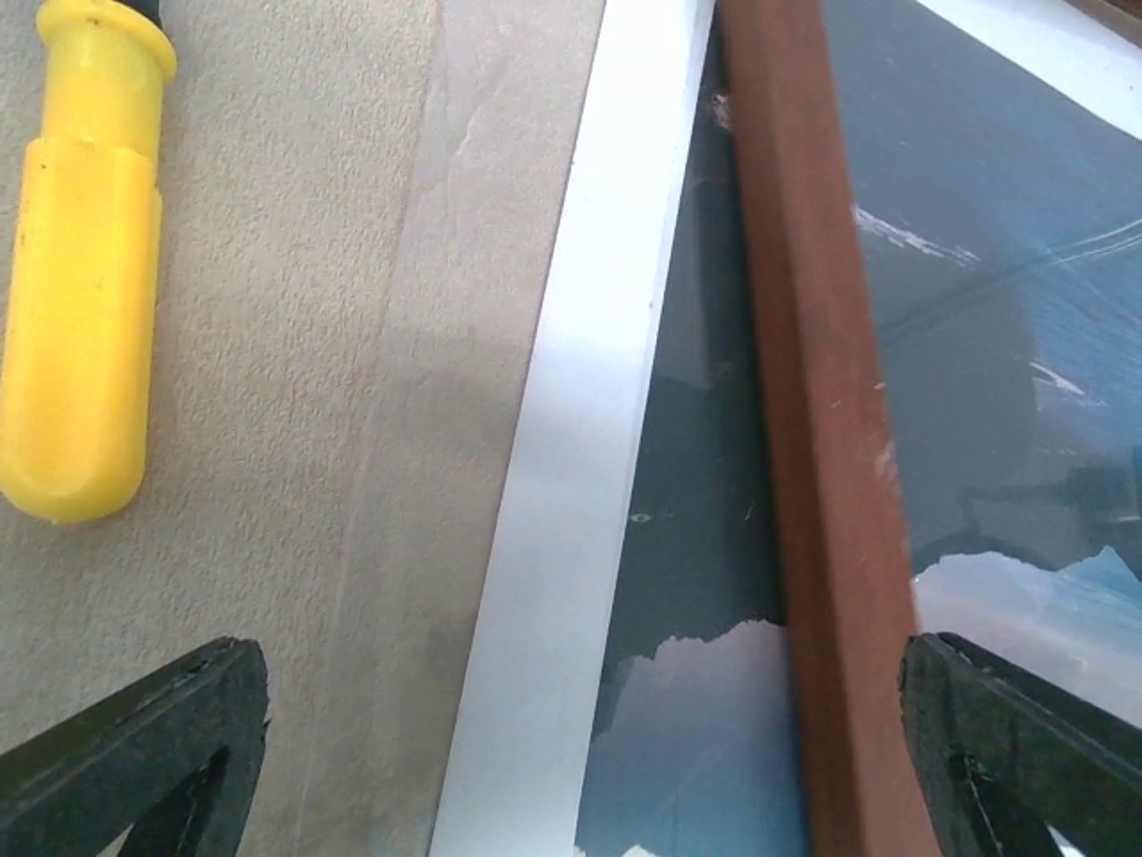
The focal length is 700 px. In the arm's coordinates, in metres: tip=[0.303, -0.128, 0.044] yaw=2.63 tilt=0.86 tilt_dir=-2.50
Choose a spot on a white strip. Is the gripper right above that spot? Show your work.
White strip: at (518, 763)
Going straight down, the gripper lands at: (506, 674)
Error right in the image ≈ 0.002 m
Error up in the image ≈ -0.015 m
Image right, in the arm's axes = (cos(yaw), sin(yaw)) = (cos(2.63), sin(2.63)) = (-0.872, 0.490)
Image up, in the arm's axes = (-sin(yaw), cos(yaw)) = (-0.490, -0.872)
Move = error right * image right + error up * image up = 0.002 * (-0.872, 0.490) + (-0.015) * (-0.490, -0.872) = (0.006, 0.014) m
Goal = tip + move = (0.303, -0.128) + (0.006, 0.014) = (0.309, -0.114) m
Length of the move = sqrt(0.006^2 + 0.014^2) = 0.015 m
Lined up (within 0.02 m)? 0.015 < 0.02, so yes
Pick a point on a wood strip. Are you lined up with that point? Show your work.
Wood strip: at (843, 534)
Going straight down, the gripper lands at: (506, 674)
Error right in the image ≈ 0.066 m
Error up in the image ≈ 0.027 m
Image right, in the arm's axes = (cos(yaw), sin(yaw)) = (cos(2.63), sin(2.63)) = (-0.872, 0.490)
Image up, in the arm's axes = (-sin(yaw), cos(yaw)) = (-0.490, -0.872)
Move = error right * image right + error up * image up = 0.066 * (-0.872, 0.490) + 0.027 * (-0.490, -0.872) = (-0.071, 0.009) m
Goal = tip + move = (0.303, -0.128) + (-0.071, 0.009) = (0.232, -0.119) m
Length of the move = sqrt((-0.071)^2 + 0.009^2) = 0.072 m
Lined up (within 0.02 m)? 0.072 >= 0.02, so no
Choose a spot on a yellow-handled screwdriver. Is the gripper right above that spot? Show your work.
Yellow-handled screwdriver: at (84, 259)
Going straight down, the gripper lands at: (506, 674)
Error right in the image ≈ -0.071 m
Error up in the image ≈ 0.057 m
Image right, in the arm's axes = (cos(yaw), sin(yaw)) = (cos(2.63), sin(2.63)) = (-0.872, 0.490)
Image up, in the arm's axes = (-sin(yaw), cos(yaw)) = (-0.490, -0.872)
Move = error right * image right + error up * image up = -0.071 * (-0.872, 0.490) + 0.057 * (-0.490, -0.872) = (0.034, -0.084) m
Goal = tip + move = (0.303, -0.128) + (0.034, -0.084) = (0.337, -0.212) m
Length of the move = sqrt(0.034^2 + (-0.084)^2) = 0.091 m
Lined up (within 0.02 m)? 0.091 >= 0.02, so no
